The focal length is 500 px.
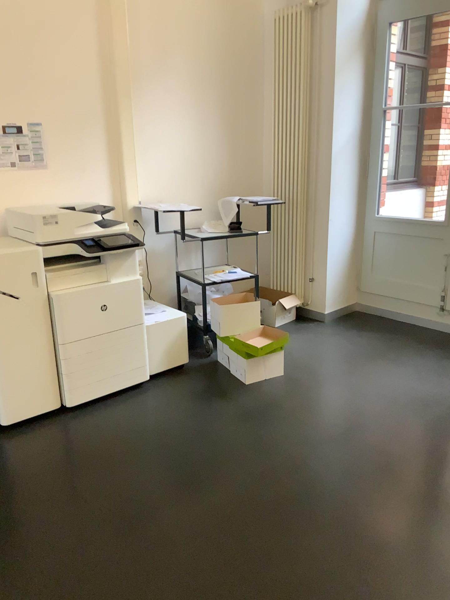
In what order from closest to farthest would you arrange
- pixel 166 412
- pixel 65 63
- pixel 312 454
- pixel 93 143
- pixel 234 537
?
pixel 234 537
pixel 312 454
pixel 166 412
pixel 65 63
pixel 93 143

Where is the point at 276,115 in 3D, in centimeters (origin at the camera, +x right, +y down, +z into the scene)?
(47, -160, 448)

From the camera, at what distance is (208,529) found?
6.62 feet

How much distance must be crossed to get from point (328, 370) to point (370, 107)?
2332mm

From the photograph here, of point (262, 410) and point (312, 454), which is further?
point (262, 410)

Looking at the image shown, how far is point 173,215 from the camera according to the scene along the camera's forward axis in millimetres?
4191

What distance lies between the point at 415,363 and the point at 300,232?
1.55 meters

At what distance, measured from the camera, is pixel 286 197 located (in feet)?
15.0

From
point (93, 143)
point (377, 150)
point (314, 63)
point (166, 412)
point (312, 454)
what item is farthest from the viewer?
point (377, 150)

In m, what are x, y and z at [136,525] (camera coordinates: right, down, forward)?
(-0.36, 0.95, 2.05)

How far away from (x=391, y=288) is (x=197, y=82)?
243cm

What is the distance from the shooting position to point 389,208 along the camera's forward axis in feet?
14.8

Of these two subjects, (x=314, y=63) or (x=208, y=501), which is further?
(x=314, y=63)

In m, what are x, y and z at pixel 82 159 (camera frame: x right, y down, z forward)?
(-1.01, -0.96, 3.56)

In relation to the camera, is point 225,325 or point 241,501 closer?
point 241,501

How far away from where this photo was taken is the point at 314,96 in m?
4.12

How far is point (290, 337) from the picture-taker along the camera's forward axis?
13.4ft

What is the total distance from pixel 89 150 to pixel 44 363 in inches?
62.6

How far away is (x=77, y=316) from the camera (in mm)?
2943

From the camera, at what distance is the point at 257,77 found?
176 inches

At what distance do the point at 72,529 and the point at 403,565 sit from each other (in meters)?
1.29

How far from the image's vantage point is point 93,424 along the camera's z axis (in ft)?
9.30

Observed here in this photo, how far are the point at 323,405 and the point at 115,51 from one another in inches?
109
